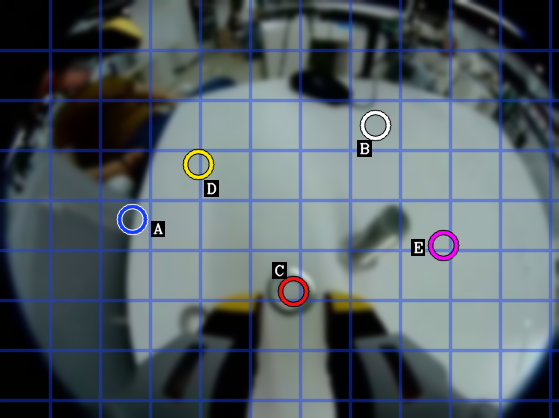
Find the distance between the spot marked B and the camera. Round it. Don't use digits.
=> twenty-one centimetres
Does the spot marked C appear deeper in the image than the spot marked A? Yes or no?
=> no
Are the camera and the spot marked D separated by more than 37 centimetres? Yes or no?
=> no
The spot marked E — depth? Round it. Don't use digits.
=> thirteen centimetres
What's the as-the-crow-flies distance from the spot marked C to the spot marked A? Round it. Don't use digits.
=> twenty-two centimetres
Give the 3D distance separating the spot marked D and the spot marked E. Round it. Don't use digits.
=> twenty-eight centimetres
